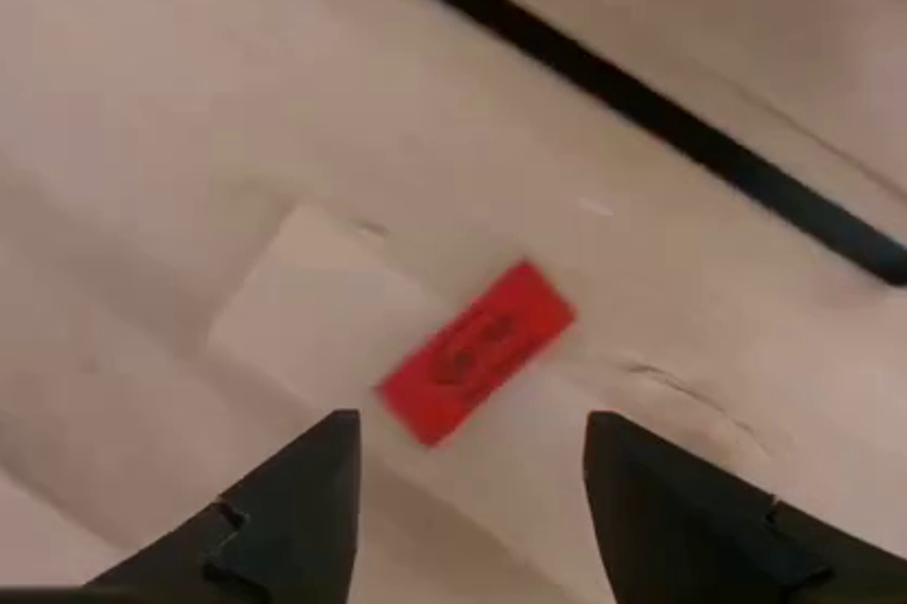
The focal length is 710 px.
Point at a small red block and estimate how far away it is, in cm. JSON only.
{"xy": [473, 352], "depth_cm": 17.1}
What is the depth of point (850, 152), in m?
0.19
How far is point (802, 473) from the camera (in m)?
0.17
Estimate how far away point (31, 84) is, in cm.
18.0
